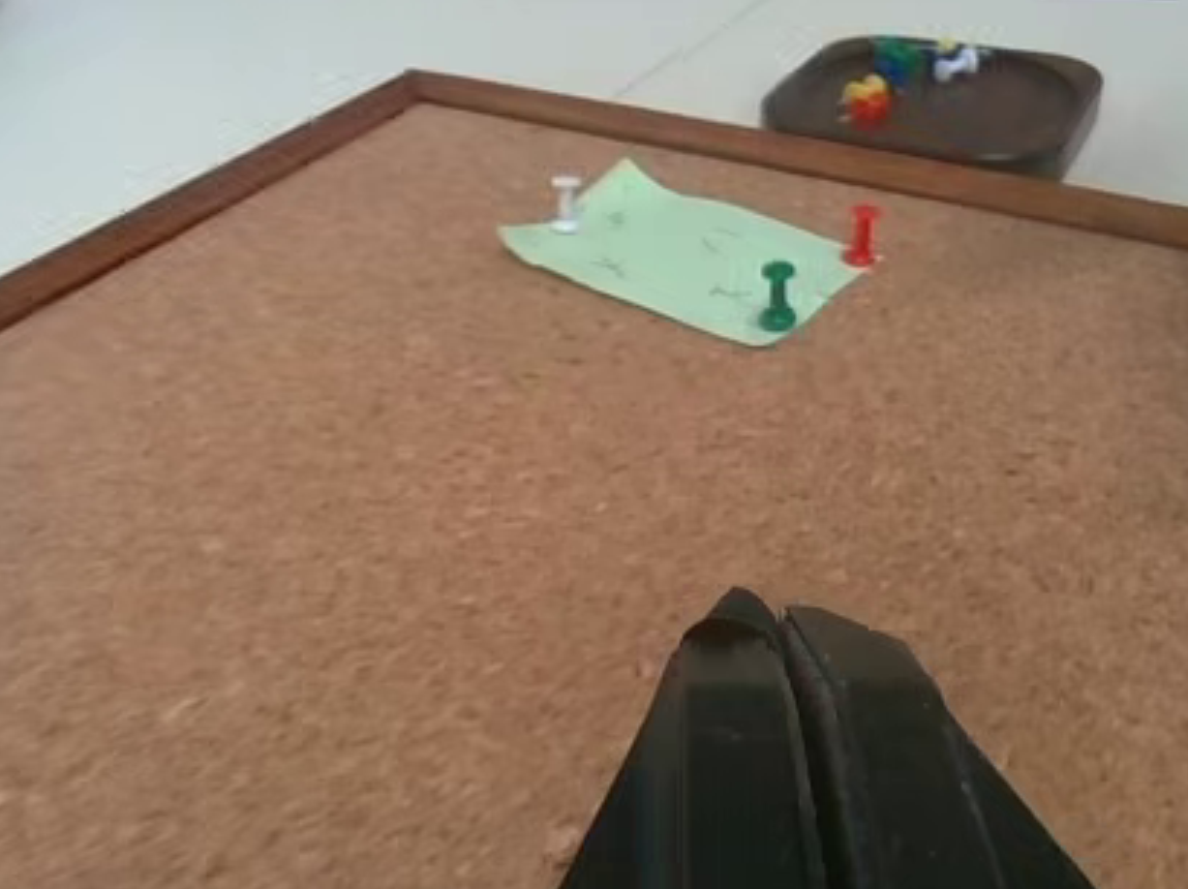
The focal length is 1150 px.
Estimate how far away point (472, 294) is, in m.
0.25
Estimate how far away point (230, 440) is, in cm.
20.9
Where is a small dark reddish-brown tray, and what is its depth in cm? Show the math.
Pixel: (933, 103)
Edge pixels: (795, 71), (1093, 124)
Size in pixels = √((1093 − 795)² + (124 − 71)²) = 303 px
Real size ≈ 9.2 cm
Distance from the camera = focal length × real size / size in pixels = 1150 × 9.2 / 303 = 34.9 cm
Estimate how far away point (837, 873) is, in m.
0.07
